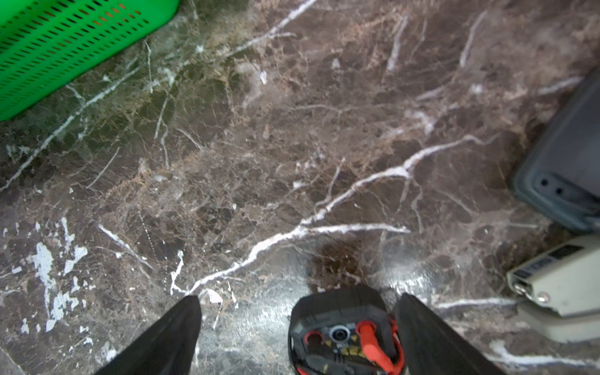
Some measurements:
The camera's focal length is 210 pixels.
does the dark multimeter @ x=342, y=336 fall within 3 cm of gripper tips Answer: no
